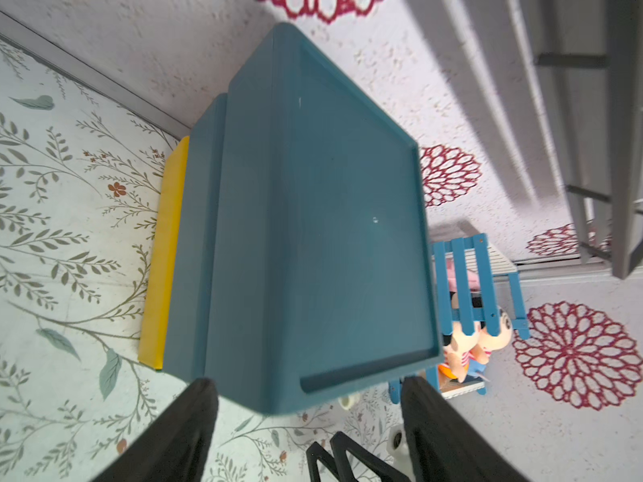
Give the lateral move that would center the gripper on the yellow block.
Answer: left 0.137 m
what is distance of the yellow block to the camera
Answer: ~0.254 m
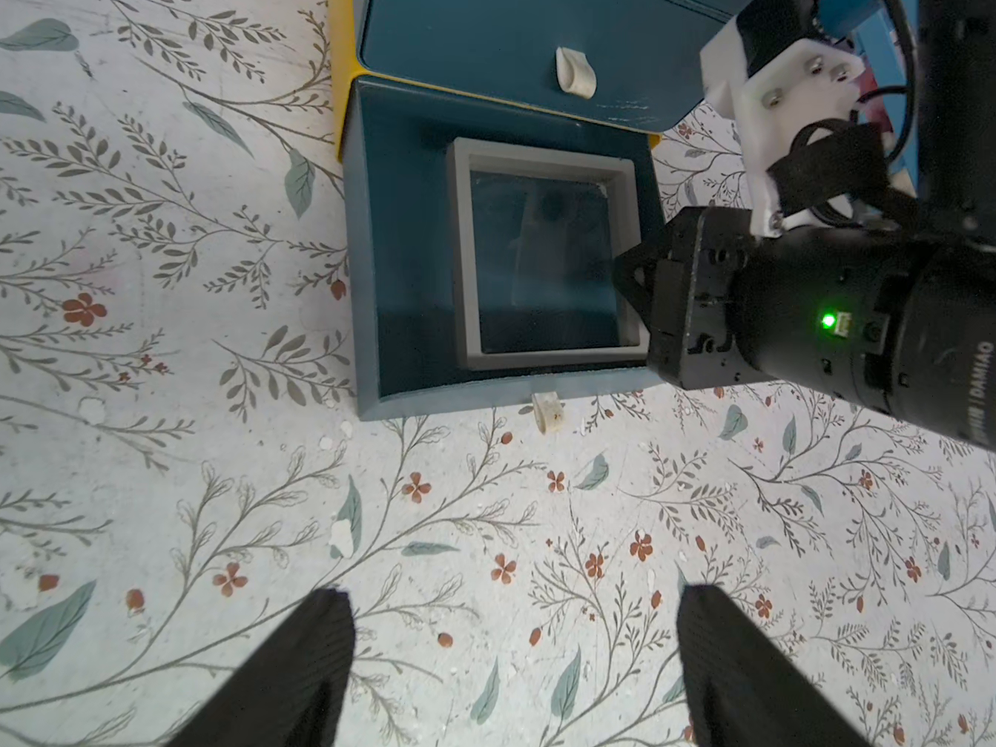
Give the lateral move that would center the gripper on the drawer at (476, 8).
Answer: left 0.021 m
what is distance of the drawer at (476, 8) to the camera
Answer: ~0.201 m
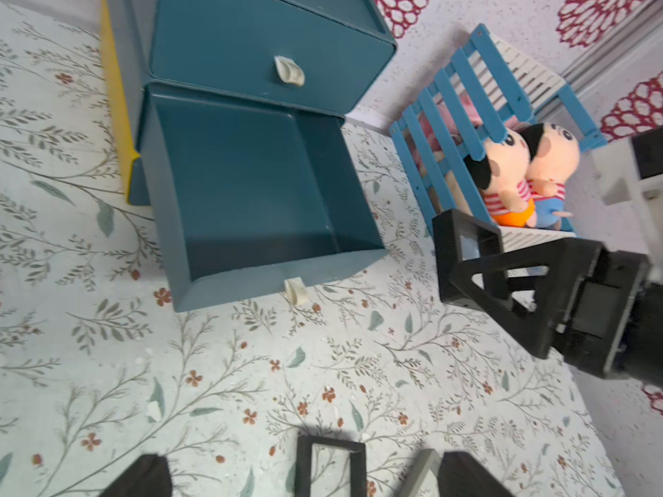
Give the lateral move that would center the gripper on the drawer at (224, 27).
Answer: left 0.058 m
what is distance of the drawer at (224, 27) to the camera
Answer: ~0.231 m
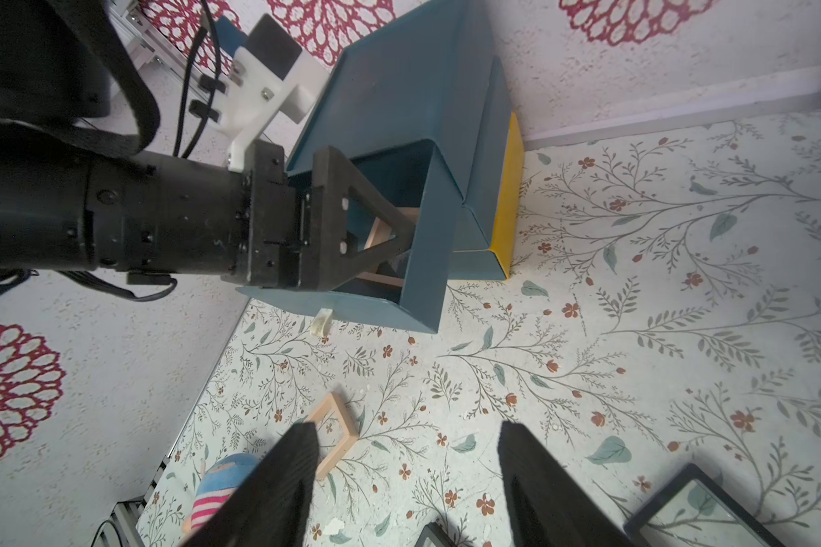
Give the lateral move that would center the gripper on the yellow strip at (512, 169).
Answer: right 0.133 m
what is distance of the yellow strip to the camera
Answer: ~0.395 m
